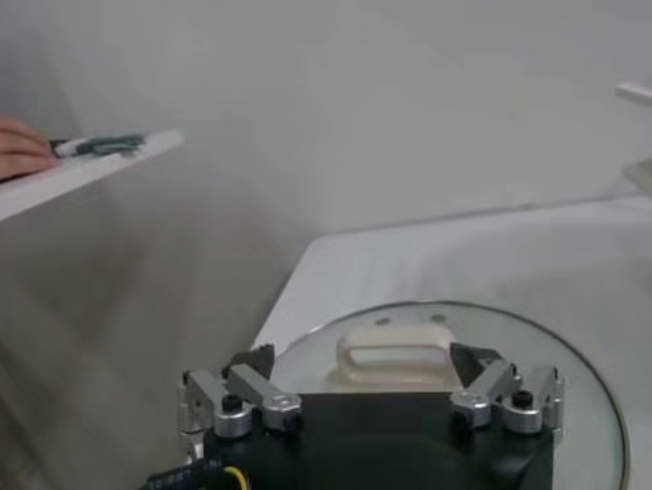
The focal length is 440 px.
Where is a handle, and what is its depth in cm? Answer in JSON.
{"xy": [430, 336], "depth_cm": 29.8}
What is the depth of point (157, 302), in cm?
81.4
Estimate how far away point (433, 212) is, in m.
0.65
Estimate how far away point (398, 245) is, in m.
0.60
